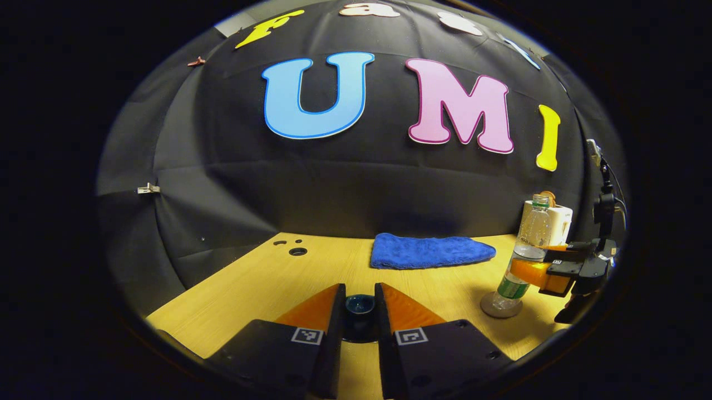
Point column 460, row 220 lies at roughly 0.488 metres from the camera.
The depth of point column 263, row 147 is 0.450 metres.
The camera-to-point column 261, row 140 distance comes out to 0.440 metres.
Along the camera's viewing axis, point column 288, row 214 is 0.570 metres out.
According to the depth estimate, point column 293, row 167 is 0.478 metres from the camera.
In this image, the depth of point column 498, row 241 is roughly 0.457 metres.
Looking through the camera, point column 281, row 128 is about 0.412 metres away.
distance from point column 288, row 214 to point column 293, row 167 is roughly 0.193 metres
